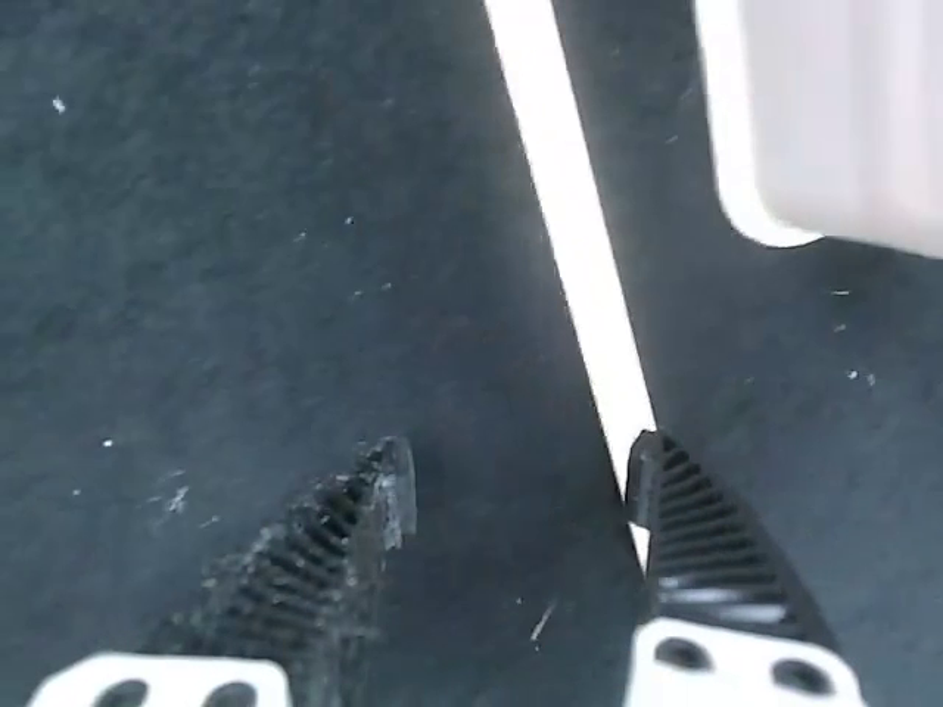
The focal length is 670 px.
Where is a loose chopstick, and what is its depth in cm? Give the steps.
Location: (568, 236)
Edge pixels: (551, 248), (608, 233)
Size in the image = √((608 - 551)² + (248 - 233)²) = 59 px
True size ≈ 1.3 cm
Distance = focal length × true size / size in the image = 670 × 1.3 / 59 = 14.8 cm
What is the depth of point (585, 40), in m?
0.126
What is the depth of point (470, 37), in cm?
12.0
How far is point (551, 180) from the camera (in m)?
0.133
